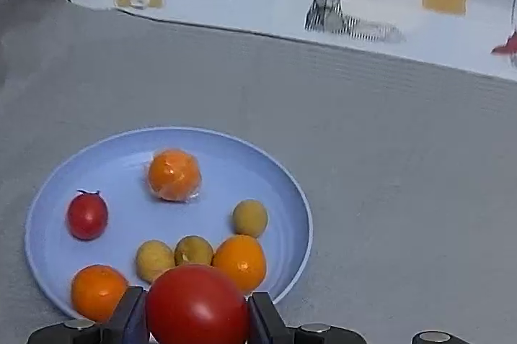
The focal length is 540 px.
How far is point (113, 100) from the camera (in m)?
0.501
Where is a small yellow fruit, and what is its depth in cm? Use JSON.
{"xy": [249, 217], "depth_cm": 36.7}
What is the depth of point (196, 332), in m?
0.122
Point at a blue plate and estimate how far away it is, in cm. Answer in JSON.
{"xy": [238, 172], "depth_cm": 41.1}
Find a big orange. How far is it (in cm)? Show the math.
Position in the image: (238, 257)
Opposite edges: (223, 241), (263, 279)
Size in pixels = sqrt((263 - 223)**2 + (279 - 241)**2) = 55 px
Real size ~ 3.5 cm
Distance = focal length * real size / size in pixels = 540 * 3.5 / 55 = 34.4 cm
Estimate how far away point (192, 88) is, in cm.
51.8
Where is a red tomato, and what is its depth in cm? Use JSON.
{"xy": [197, 311], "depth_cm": 12.3}
